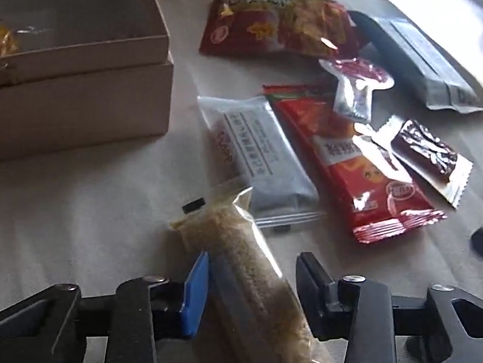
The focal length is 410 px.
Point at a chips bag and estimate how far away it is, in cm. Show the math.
Pixel: (280, 24)
Opposite edges: (206, 24), (355, 29)
Span in the image = √((355 − 206)² + (29 − 24)²) = 149 px
Physical span ≈ 12.9 cm
Depth = focal length × physical span ÷ span in the image = 410 × 12.9 ÷ 149 = 35.5 cm
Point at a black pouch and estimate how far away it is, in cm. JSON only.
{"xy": [416, 61], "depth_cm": 32.0}
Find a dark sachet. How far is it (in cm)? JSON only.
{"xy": [427, 152], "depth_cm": 25.6}
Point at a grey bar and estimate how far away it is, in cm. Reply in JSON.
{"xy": [265, 159], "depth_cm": 23.1}
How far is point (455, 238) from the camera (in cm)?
22.0
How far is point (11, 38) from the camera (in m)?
0.230
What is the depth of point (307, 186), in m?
0.223
